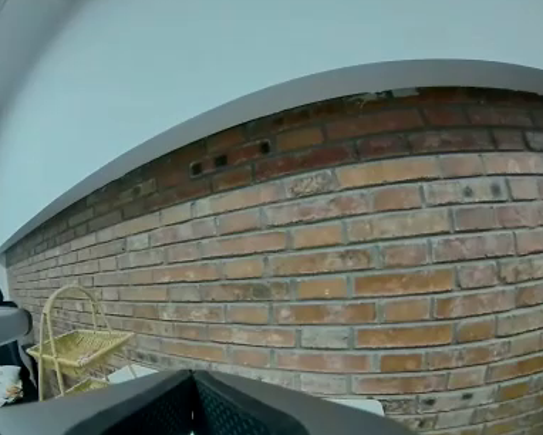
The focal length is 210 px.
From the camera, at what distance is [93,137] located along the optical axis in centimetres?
53.6

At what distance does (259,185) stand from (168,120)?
0.269 meters

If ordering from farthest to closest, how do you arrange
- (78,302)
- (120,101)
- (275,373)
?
(78,302), (120,101), (275,373)

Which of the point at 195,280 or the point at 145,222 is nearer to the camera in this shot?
the point at 195,280

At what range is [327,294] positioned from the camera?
480 mm

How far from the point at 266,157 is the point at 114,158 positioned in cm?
41.2

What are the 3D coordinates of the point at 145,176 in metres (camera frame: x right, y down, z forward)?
(-0.399, -0.151, 0.635)

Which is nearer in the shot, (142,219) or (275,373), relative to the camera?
(275,373)

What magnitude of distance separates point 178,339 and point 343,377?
1.531 ft

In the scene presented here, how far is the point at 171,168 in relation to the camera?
61.6 cm

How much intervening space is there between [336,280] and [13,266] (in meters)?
2.247

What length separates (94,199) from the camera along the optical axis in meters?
0.689

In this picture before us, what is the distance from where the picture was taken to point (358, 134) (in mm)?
518

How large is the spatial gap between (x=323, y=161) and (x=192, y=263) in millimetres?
421

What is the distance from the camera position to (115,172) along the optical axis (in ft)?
1.875

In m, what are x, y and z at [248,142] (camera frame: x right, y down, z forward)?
(-0.054, -0.195, 0.571)

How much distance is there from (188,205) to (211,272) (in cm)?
20.3

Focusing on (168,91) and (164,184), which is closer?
(168,91)

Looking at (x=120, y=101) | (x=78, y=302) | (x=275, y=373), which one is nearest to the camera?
(x=275, y=373)

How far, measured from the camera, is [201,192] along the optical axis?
58.1 cm

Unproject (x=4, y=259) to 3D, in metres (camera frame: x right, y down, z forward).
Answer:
(-2.424, 0.240, 0.989)

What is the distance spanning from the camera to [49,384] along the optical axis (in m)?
0.655

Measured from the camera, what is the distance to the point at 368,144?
511mm
